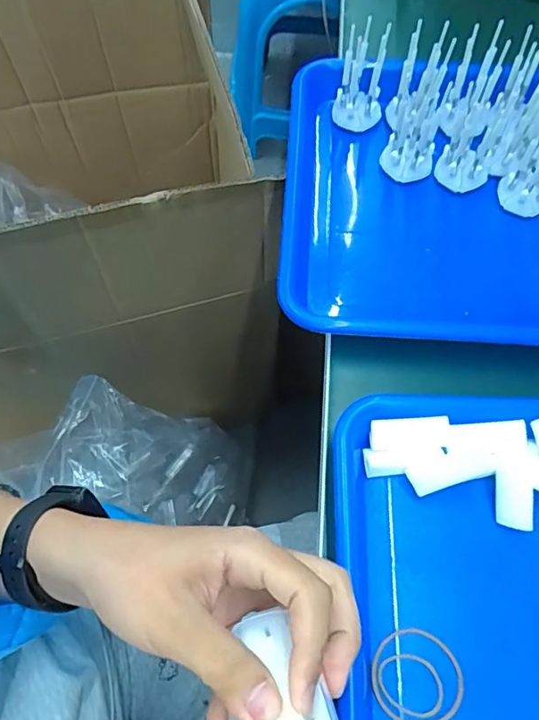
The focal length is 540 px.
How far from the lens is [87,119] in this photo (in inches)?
31.53

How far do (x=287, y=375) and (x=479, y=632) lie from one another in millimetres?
649

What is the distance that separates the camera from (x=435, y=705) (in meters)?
0.28

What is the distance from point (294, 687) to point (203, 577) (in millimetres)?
57

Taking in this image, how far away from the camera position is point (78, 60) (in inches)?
27.51

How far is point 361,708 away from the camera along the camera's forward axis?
27.5 cm

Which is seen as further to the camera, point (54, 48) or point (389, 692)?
point (54, 48)

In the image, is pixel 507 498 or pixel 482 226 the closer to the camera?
pixel 507 498

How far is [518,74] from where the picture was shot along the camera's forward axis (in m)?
0.41

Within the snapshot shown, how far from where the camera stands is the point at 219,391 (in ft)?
2.97

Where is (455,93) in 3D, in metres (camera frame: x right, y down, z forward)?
(0.144, -0.206, 0.423)

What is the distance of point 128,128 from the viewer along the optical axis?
0.84m

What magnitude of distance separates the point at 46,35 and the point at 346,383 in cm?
58.5

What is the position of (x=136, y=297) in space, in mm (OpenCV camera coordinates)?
(-145, -67, 589)

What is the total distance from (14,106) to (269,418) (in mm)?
621

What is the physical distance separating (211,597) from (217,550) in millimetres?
20

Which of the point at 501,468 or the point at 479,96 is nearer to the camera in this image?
the point at 501,468

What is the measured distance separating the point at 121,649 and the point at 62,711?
10.5cm

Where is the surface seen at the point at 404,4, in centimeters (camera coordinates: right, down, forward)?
(13.1, -34.5, 53.5)

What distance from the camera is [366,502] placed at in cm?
32.4

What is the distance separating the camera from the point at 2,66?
0.68m

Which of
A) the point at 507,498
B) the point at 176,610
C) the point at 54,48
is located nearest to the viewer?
the point at 176,610

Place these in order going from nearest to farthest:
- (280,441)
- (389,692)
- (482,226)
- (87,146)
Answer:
(389,692)
(482,226)
(87,146)
(280,441)
